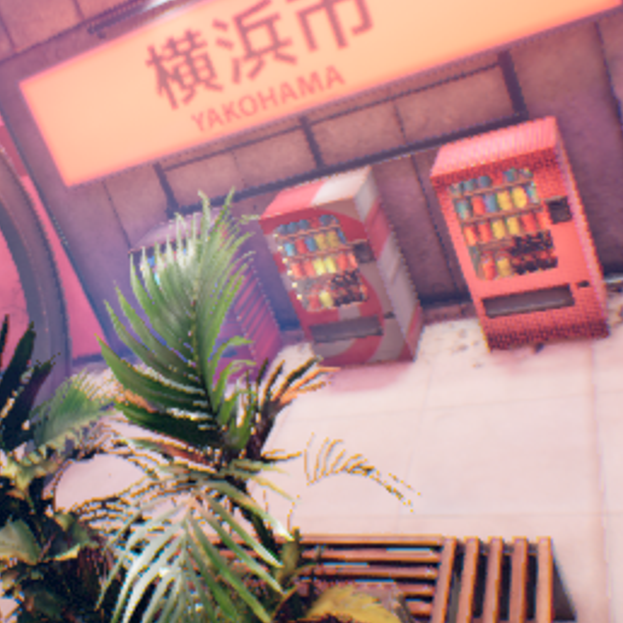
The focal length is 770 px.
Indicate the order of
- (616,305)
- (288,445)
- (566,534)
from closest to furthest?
(566,534) < (288,445) < (616,305)

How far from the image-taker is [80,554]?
4.41m

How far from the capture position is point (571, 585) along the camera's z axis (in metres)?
5.99

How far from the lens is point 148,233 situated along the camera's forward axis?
9894mm

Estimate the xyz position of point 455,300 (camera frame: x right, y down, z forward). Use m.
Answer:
(1.56, -0.18, 9.87)

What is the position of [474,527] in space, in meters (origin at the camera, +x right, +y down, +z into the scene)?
(1.15, 1.64, 6.69)

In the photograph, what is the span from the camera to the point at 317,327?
30.6 feet

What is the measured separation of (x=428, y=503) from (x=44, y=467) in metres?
3.61

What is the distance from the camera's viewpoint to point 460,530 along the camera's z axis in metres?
6.71

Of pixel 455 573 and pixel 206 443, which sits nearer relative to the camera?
pixel 206 443

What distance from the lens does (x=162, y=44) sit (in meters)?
8.75

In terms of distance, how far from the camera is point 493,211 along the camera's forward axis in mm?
8260

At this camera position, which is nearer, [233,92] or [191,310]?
[191,310]

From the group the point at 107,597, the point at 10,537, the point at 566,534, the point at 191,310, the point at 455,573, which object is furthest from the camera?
the point at 566,534

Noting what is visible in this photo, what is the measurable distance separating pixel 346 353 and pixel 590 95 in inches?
144

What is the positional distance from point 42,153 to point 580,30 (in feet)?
21.9

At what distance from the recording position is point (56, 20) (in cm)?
914

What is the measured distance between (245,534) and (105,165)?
7.33m

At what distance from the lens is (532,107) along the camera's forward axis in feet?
28.1

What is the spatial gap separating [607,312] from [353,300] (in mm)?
2492

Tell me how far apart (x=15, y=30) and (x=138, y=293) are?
6.85 m

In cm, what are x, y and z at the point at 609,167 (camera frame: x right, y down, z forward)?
(289, -152, 872)

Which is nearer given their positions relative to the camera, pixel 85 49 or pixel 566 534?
pixel 566 534
